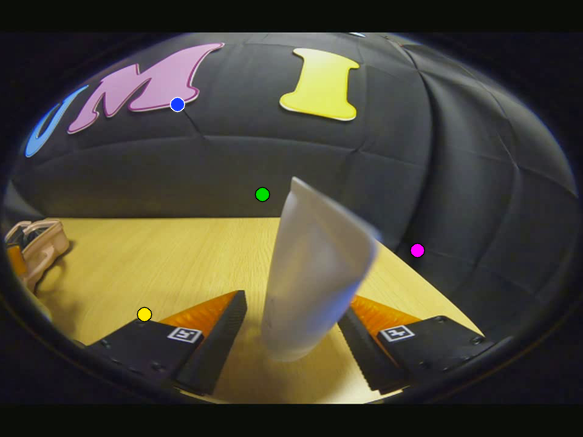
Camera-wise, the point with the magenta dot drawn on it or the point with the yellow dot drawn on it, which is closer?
That would be the point with the yellow dot drawn on it.
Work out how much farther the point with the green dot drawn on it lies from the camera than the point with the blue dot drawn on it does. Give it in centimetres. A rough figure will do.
Roughly 17 cm.
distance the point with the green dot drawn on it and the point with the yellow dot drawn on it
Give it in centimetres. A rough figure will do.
Roughly 36 cm.
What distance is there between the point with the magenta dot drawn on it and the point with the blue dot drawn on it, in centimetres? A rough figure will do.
approx 87 cm
